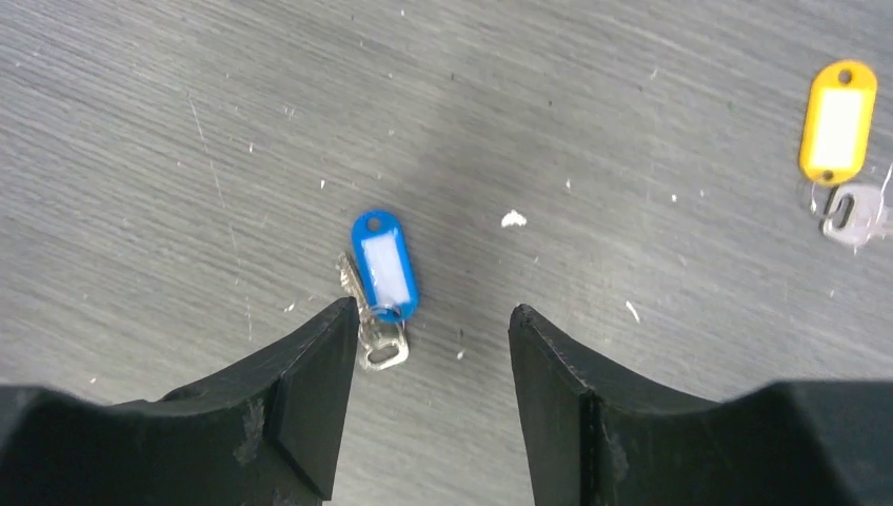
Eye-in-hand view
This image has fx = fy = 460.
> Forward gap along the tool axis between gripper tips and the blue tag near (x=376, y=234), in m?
Approx. 0.046 metres.
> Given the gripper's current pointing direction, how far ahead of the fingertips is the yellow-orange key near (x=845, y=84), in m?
Approx. 0.087 metres.
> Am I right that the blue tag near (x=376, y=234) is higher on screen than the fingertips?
Yes.
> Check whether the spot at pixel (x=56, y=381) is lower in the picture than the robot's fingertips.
Yes.
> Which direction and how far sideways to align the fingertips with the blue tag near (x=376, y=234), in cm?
2.3 centimetres to the left.
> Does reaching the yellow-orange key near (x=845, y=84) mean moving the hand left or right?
Right.
